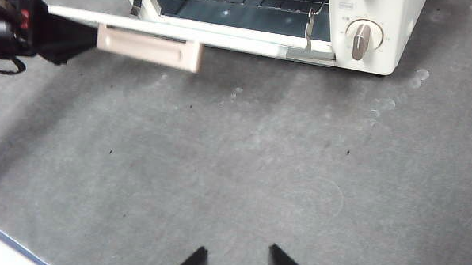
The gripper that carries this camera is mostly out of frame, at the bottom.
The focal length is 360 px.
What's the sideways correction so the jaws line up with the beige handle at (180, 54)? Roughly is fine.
0.06 m to the left
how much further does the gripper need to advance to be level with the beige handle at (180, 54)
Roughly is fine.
approx. 0.30 m
